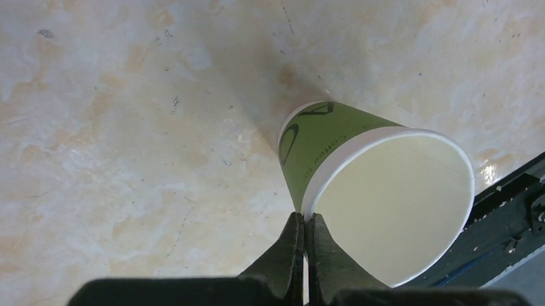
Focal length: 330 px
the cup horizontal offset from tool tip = 4.1 cm right
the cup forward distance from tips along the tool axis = 3.8 cm
